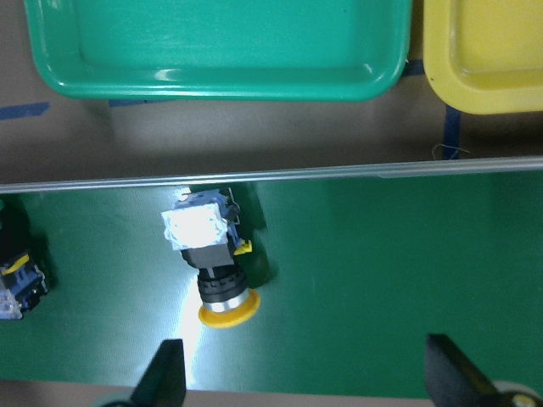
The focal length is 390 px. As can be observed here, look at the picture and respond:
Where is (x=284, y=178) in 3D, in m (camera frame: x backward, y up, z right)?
(-0.229, 0.015, 0.007)

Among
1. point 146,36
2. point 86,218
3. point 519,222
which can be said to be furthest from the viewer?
point 146,36

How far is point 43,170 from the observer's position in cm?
32.9

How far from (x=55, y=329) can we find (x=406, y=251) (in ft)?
0.825

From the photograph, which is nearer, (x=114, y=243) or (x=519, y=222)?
(x=519, y=222)

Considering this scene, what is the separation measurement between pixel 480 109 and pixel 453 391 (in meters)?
0.173

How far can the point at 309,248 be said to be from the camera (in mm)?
240

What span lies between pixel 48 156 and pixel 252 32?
0.195 metres

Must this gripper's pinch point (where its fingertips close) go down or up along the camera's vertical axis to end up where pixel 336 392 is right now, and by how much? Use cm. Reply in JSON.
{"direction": "down", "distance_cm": 7.1}

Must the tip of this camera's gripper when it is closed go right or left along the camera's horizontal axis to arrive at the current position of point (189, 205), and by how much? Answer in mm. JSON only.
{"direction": "left", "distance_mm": 58}

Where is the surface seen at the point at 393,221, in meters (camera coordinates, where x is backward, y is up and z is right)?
(-0.226, -0.010, 0.069)

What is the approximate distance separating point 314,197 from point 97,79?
0.583 ft

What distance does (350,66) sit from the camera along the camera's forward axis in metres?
0.262

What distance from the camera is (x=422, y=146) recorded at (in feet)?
0.903

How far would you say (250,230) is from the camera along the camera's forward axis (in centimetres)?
24.2

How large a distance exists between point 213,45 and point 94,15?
0.089m

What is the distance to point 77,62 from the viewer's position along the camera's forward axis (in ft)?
0.941

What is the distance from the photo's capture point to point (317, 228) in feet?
0.771

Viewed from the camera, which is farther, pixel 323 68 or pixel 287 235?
pixel 323 68

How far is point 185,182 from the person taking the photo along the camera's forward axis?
240 mm

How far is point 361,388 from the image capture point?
264 millimetres

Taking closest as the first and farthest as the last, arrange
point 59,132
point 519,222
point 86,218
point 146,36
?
1. point 519,222
2. point 86,218
3. point 146,36
4. point 59,132

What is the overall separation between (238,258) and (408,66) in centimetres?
16.7

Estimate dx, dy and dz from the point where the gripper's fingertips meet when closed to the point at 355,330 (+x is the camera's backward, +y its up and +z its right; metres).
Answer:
(-0.092, -0.023, 0.041)

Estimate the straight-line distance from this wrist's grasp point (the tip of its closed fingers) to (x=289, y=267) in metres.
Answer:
0.088

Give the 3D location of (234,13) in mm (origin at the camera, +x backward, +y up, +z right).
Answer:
(-266, 128, -26)

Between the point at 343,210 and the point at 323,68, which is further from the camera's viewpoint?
the point at 323,68
